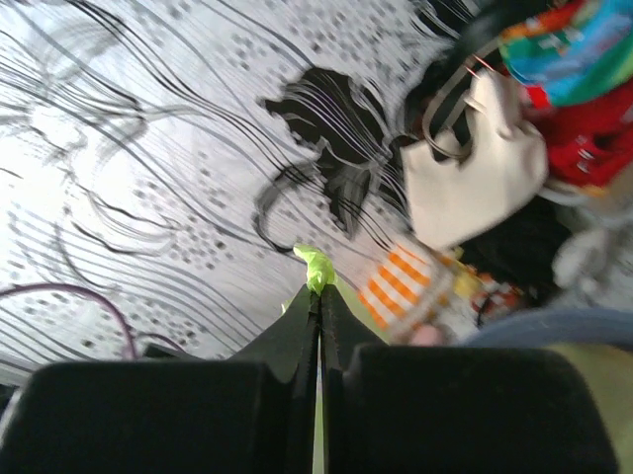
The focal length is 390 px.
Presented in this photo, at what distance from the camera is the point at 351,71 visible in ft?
2.308

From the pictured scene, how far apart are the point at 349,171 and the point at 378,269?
0.216 meters

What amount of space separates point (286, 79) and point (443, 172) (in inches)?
12.85

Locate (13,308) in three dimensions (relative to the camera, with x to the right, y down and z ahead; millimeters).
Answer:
(-527, 114, 656)

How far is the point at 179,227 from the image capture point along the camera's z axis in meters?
0.699

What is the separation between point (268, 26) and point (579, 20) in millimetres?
471

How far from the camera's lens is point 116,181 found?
2.105ft

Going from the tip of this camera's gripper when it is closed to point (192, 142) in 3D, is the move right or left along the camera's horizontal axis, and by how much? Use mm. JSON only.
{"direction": "left", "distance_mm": 216}

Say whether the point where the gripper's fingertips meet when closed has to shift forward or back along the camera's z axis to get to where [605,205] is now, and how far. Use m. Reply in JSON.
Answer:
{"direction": "forward", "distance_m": 0.363}

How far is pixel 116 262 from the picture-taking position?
0.683 m

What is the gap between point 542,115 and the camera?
56.7 centimetres

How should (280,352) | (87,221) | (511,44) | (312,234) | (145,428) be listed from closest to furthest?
(145,428) < (280,352) < (511,44) < (87,221) < (312,234)

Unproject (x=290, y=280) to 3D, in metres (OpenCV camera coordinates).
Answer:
(-0.058, 0.080, 0.802)

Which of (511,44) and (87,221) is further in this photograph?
(87,221)

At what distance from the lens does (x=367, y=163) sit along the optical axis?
2.531 ft

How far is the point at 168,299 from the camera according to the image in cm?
73.5

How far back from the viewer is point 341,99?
71.4 centimetres

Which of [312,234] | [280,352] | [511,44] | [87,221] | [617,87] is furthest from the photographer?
[312,234]

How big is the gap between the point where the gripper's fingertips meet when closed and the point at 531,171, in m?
0.492

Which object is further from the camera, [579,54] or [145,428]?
[579,54]

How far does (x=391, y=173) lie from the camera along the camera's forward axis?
79.3 cm

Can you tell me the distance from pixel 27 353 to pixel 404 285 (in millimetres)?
699

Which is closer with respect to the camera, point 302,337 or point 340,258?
point 302,337

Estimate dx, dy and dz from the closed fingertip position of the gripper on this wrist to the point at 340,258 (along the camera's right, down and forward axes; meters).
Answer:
(0.048, 0.015, 0.672)

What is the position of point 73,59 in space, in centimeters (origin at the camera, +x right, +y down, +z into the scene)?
(-36.7, -27.5, 57.0)

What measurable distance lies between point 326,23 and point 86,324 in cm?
69.4

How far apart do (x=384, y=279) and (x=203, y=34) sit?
54.8cm
